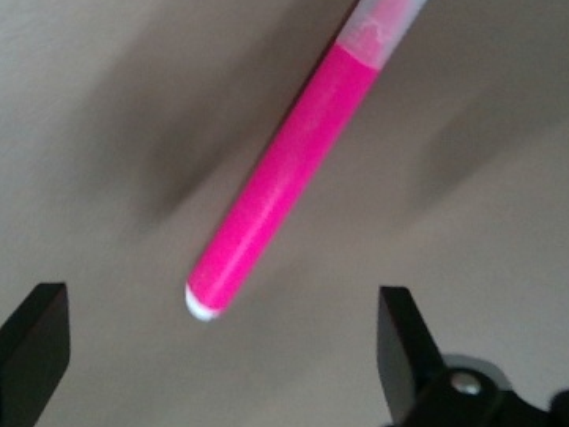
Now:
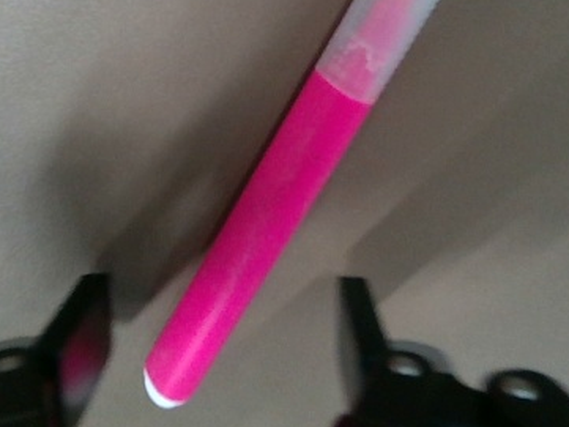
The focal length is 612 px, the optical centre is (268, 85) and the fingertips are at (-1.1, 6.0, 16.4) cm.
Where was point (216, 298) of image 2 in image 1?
[251, 224]
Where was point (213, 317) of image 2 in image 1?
[249, 238]
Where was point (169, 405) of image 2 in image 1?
[209, 315]
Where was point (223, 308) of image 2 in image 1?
[257, 231]
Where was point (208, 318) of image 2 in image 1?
[244, 240]
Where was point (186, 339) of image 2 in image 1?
[224, 258]
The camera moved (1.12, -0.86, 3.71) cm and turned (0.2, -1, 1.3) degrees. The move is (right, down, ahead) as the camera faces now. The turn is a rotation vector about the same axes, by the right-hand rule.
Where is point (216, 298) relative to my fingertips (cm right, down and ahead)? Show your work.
In image 1: (251, 224)
Lens distortion: small
Without the rotation = (251, 224) rotated by (-0.2, 1, -1.3) degrees = (265, 226)
Parallax in y = 226 - 298 = -72 px
Pixels from centre = 226 - 85 = 141 px
Depth = (focal length * move down - pixels from centre * move ahead) / parallax = (612 * (-0.86) - 141 * 3.71) / (-72) = (-526.32 - 523.11) / (-72) = -1049.43 / (-72) = 14.6 cm
Right of the camera = (x - centre x) * depth / focal length = (216 - 268) * 14.6 / 612 = -1.2 cm
Down from the camera = (y - centre y) * depth / focal length = (298 - 85) * 14.6 / 612 = 5.1 cm
From the fingertips = (right, down, depth) - fingertips = (-1.2, 5.1, 14.6) - (-1.1, 6.0, 16.4) = (-0.1, -0.9, -1.8) cm
Would the fingertips close on that exact spot? maybe
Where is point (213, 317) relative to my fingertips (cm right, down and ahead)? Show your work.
In image 1: (249, 238)
Lens distortion: small
Without the rotation = (249, 238) rotated by (-0.2, 1, -1.3) degrees = (263, 240)
Parallax in y = 240 - 317 = -77 px
Pixels from centre = 240 - 85 = 155 px
Depth = (focal length * move down - pixels from centre * move ahead) / parallax = (612 * (-0.86) - 155 * 3.71) / (-77) = (-526.32 - 575.05) / (-77) = -1101.37 / (-77) = 14.3 cm
Right of the camera = (x - centre x) * depth / focal length = (213 - 268) * 14.3 / 612 = -1.3 cm
Down from the camera = (y - centre y) * depth / focal length = (317 - 85) * 14.3 / 612 = 5.4 cm
From the fingertips = (right, down, depth) - fingertips = (-1.3, 5.4, 14.3) - (-1.1, 6.0, 16.4) = (-0.2, -0.6, -2.1) cm
Would the fingertips close on that exact spot? yes
